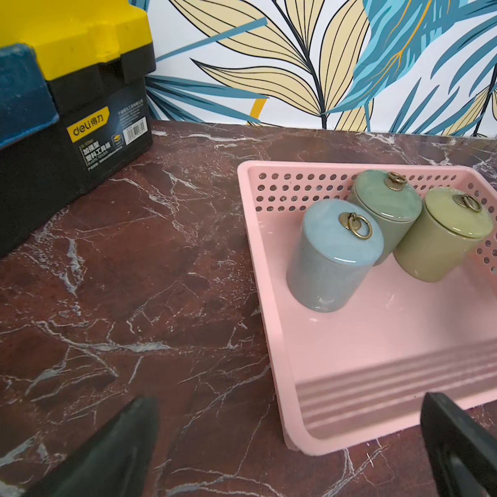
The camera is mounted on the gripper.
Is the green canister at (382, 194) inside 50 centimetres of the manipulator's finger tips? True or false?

true

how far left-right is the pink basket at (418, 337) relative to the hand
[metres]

0.144 metres to the right

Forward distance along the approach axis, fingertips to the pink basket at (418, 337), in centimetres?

roughly 17.1 centimetres

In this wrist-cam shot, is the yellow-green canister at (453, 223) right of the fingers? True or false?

true

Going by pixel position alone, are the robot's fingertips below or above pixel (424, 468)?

above

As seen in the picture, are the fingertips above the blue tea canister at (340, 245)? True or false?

false

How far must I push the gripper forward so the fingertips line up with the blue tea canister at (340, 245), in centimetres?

roughly 15.5 centimetres

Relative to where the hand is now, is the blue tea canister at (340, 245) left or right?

right

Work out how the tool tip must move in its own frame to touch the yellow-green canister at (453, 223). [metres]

0.178 metres to the right, 0.026 metres down, 0.217 metres forward

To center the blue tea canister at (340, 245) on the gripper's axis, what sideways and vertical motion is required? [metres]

0.045 metres to the right, 0.021 metres down

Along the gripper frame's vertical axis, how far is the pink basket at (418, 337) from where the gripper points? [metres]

0.135 metres down

